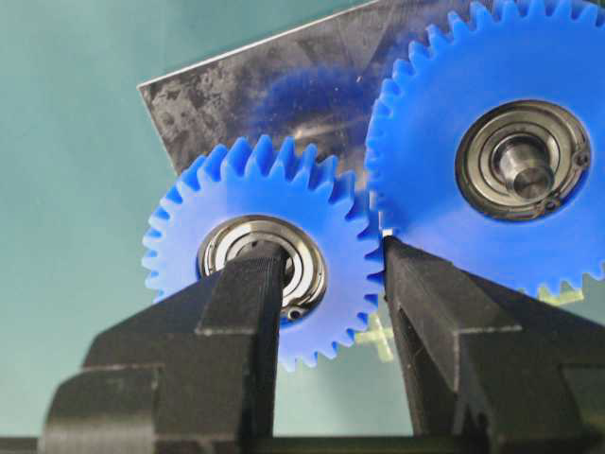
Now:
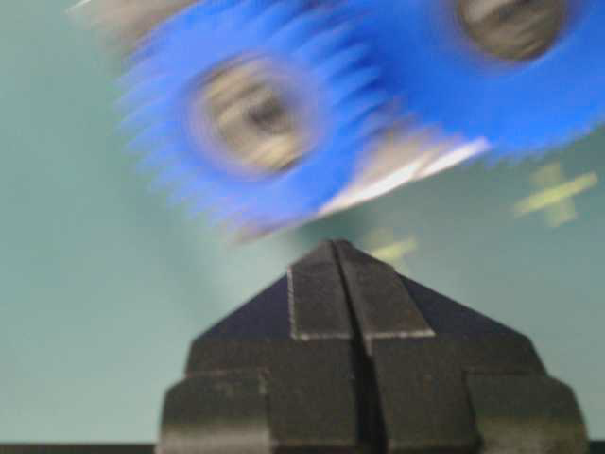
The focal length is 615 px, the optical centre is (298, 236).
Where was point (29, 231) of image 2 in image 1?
[32, 282]
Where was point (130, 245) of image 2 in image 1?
[128, 307]
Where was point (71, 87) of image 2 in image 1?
[83, 160]
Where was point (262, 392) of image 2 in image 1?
on the gripper
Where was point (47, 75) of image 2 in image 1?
[61, 147]
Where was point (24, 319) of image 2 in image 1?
[21, 359]
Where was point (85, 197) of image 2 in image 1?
[88, 259]
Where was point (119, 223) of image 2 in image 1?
[119, 286]
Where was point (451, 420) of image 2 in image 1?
on the gripper
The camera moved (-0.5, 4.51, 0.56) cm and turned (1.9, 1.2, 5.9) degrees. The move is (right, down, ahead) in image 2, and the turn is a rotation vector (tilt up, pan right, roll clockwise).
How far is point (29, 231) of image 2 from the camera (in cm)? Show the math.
In image 1: (32, 282)
Lens distortion: small
Without the rotation = (32, 282) rotated by (-1.9, -1.2, -5.9) degrees = (23, 331)
Shift in y = 331 - 231 = 100 px
Pixels from centre = 331 - 236 = 95 px
Depth = (focal length · move down - pixels from centre · move ahead) / shift = (615 · 4.51 - 95 · 0.56) / 100 = (2773.65 - 53.2) / 100 = 2720.45 / 100 = 27.2 cm
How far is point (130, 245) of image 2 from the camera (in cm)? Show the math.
In image 1: (128, 307)
Lens distortion: small
Without the rotation = (128, 307) rotated by (-1.9, -1.2, -5.9) degrees = (123, 346)
Shift in y = 346 - 245 = 101 px
Pixels from centre = 346 - 236 = 110 px
Depth = (focal length · move down - pixels from centre · move ahead) / shift = (615 · 4.51 - 110 · 0.56) / 101 = (2773.65 - 61.6) / 101 = 2712.05 / 101 = 26.9 cm
